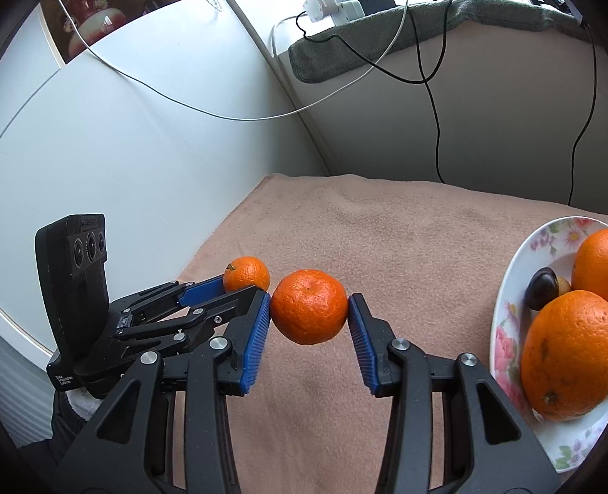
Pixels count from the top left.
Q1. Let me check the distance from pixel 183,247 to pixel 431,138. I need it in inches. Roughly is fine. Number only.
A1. 16

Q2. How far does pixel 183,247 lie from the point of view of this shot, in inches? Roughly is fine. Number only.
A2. 13

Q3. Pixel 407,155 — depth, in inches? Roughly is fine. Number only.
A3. 14

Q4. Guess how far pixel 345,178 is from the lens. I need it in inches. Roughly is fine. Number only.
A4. 12

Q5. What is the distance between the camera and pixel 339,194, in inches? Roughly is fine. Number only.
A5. 11

